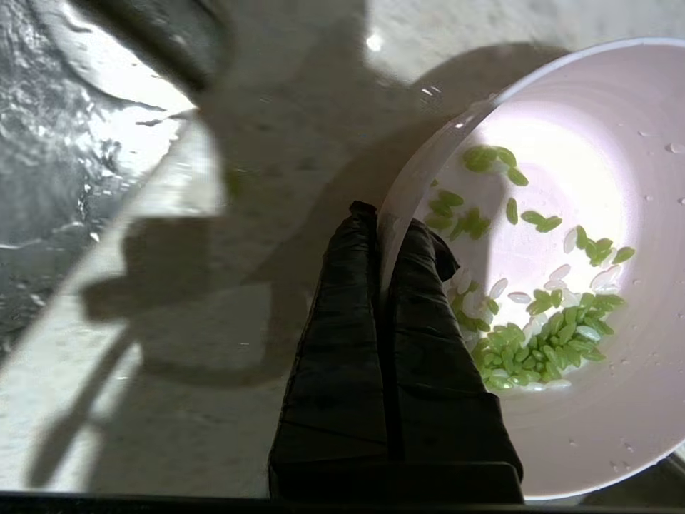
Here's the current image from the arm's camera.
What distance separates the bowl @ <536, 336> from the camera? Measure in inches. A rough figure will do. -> Close to 7 inches.
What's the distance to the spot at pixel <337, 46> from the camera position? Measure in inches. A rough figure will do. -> Close to 6 inches.
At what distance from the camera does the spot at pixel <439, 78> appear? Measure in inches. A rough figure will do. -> Roughly 6 inches from the viewpoint.
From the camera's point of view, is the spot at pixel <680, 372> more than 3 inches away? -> yes
